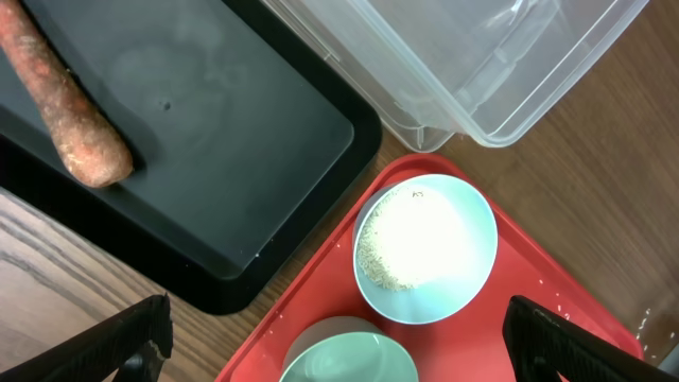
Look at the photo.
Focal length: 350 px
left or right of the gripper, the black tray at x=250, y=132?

Left.

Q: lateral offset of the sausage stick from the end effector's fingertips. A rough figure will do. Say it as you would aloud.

Left by one hundred fifty-three millimetres.

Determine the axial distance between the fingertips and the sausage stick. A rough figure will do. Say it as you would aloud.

One hundred thirty millimetres.

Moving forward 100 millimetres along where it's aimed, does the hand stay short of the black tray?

Yes.

